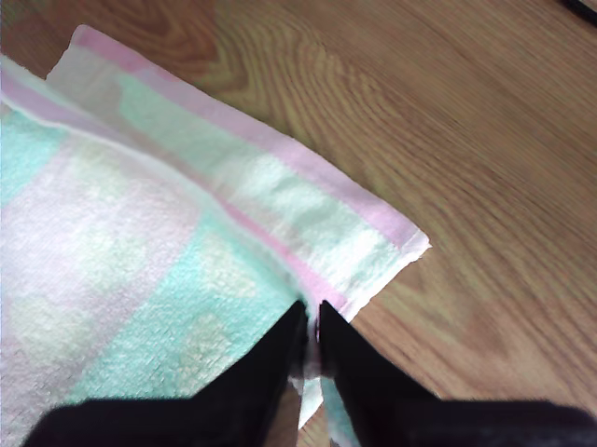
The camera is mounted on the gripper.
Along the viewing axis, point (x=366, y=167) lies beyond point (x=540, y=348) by 35 millimetres.
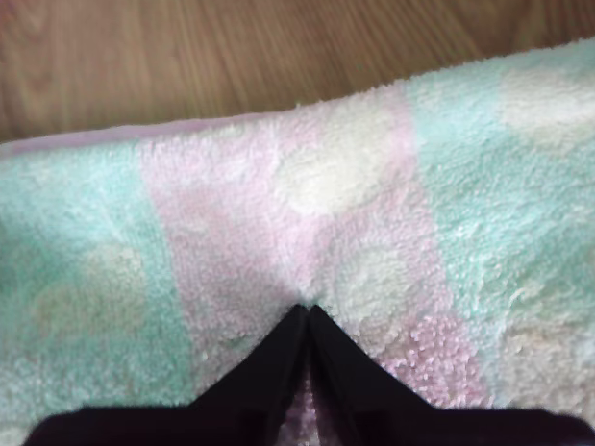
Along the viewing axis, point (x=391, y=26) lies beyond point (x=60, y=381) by 22 millimetres.
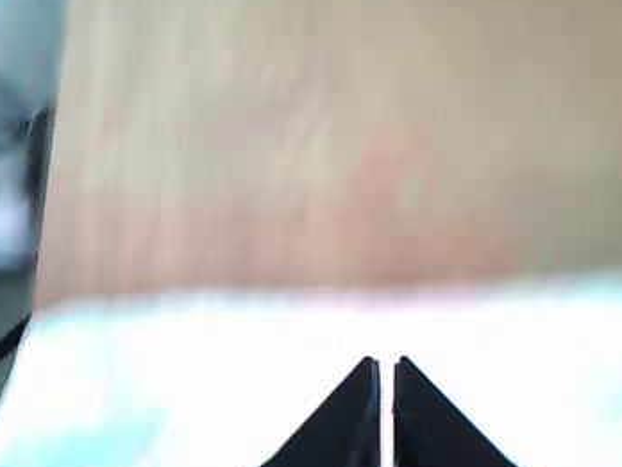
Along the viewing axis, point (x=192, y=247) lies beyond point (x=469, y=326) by 51 millimetres.
